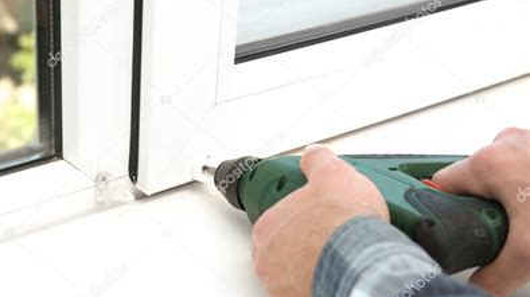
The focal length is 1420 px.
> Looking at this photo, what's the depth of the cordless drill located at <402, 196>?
Close to 100.6 cm.
